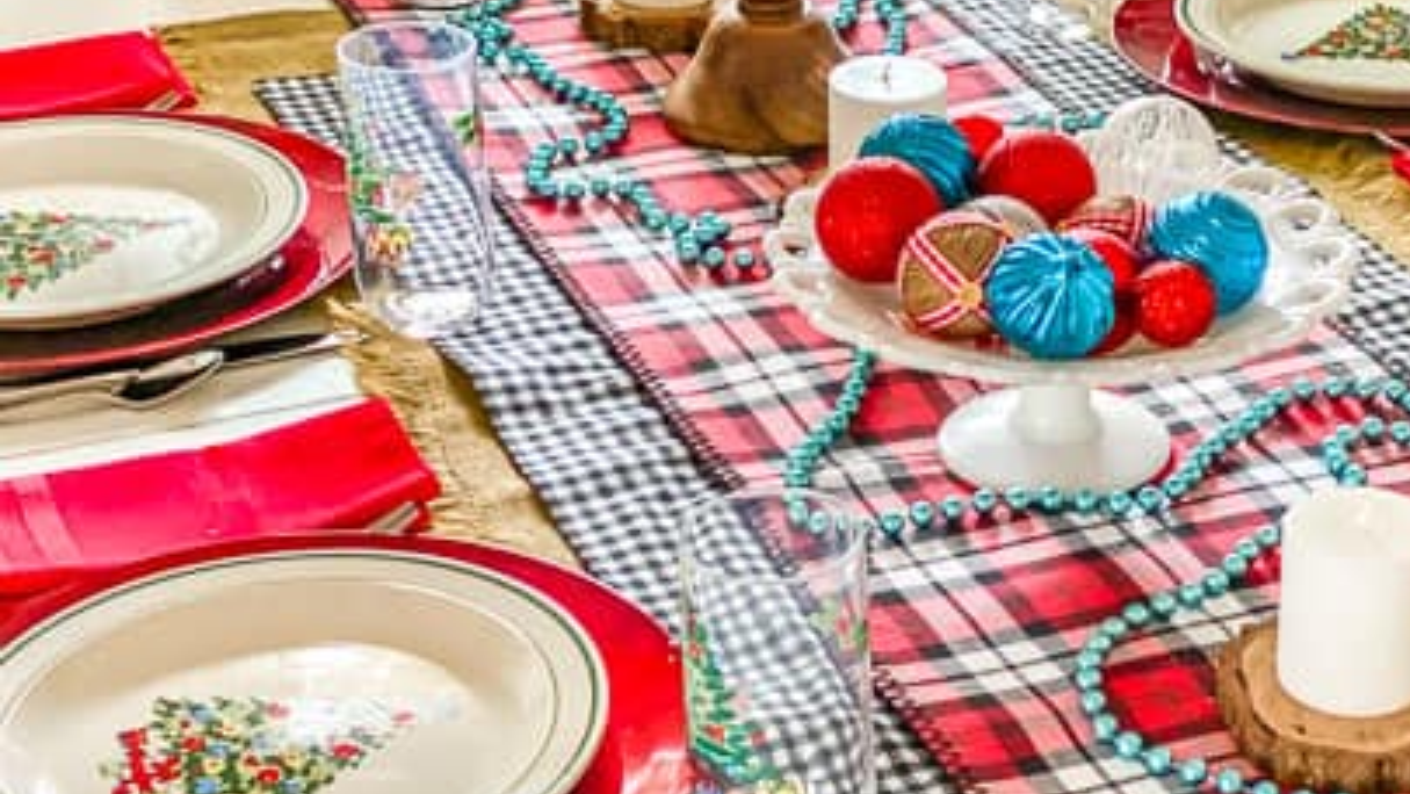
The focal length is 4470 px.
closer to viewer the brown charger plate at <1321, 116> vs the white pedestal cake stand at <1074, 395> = white pedestal cake stand
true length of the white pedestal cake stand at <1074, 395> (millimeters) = 258
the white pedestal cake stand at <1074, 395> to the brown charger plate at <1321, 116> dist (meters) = 0.435
